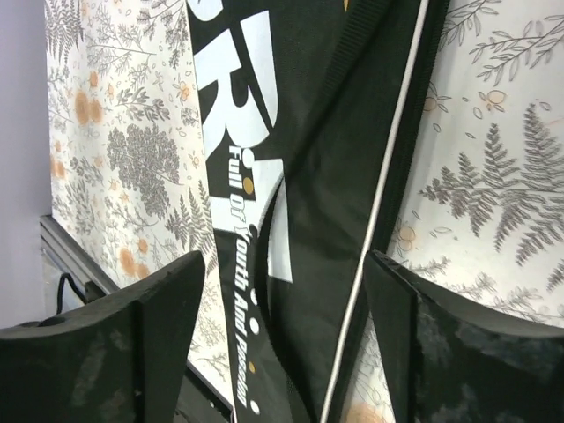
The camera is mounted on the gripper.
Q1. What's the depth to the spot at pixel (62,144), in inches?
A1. 21.1 inches

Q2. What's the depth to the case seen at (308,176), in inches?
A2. 8.7 inches

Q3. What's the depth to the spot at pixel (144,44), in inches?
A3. 13.9 inches

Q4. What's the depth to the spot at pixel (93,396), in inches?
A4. 2.6 inches

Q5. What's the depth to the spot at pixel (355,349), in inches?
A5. 9.6 inches

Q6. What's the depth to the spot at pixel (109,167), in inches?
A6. 17.7 inches

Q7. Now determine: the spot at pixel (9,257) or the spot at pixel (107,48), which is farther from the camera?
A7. the spot at pixel (9,257)

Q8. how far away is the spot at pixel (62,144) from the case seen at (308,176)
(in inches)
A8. 19.2 inches

